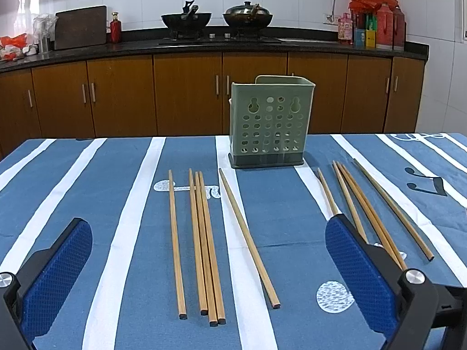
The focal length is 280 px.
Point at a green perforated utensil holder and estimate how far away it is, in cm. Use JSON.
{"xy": [269, 110], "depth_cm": 43.2}
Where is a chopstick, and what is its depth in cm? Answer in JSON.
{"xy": [233, 205], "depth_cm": 36.7}
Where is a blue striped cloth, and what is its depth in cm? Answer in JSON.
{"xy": [117, 347], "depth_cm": 17.3}
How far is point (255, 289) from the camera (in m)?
0.238
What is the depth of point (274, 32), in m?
2.004
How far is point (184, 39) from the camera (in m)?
1.638
